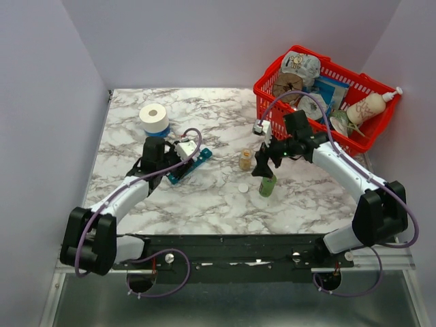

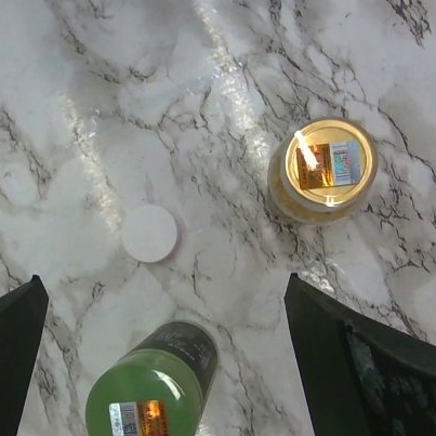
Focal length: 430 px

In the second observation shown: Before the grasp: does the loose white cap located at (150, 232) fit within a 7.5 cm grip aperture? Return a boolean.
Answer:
True
